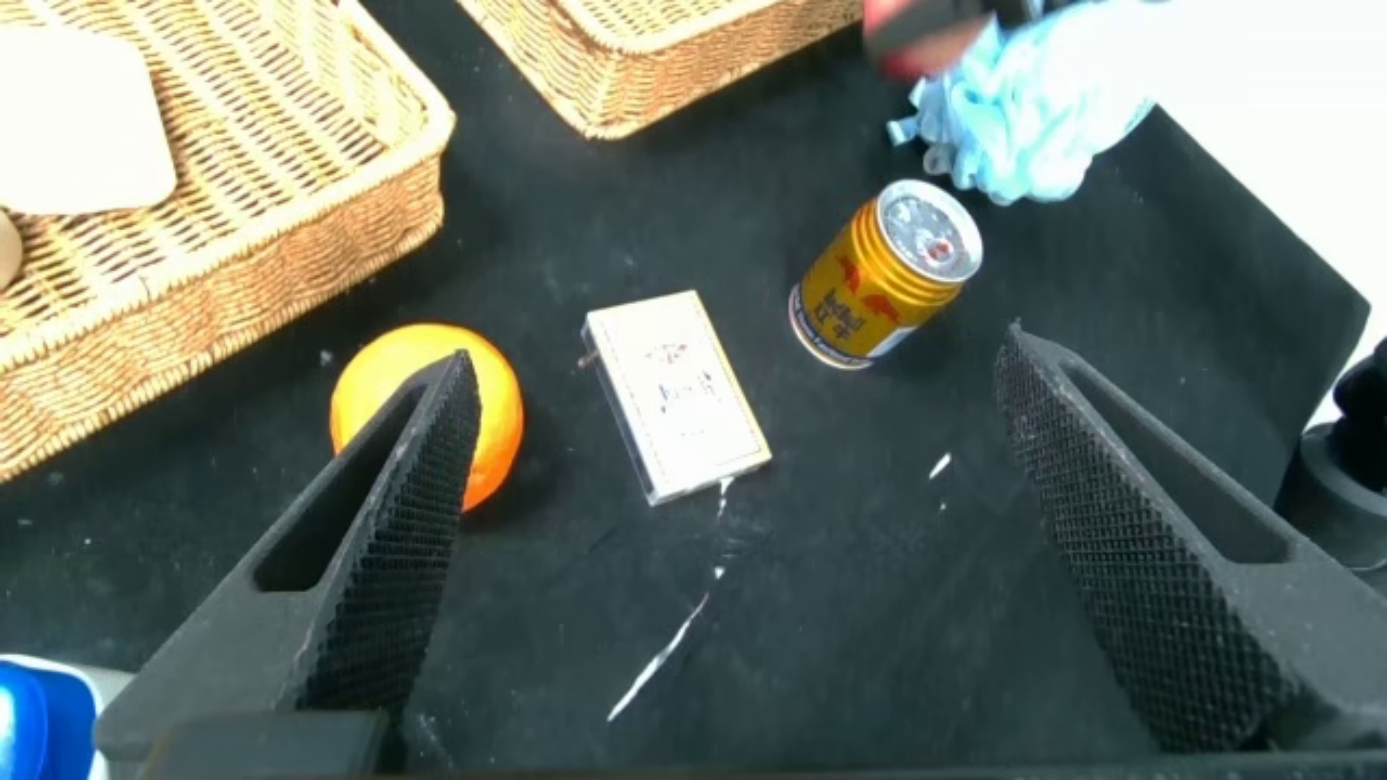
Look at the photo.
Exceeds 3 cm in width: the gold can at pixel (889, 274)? yes
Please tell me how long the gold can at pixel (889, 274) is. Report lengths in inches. 4.2 in
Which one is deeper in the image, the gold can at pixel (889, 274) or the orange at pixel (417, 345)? the gold can
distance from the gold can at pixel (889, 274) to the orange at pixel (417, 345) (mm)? 216 mm
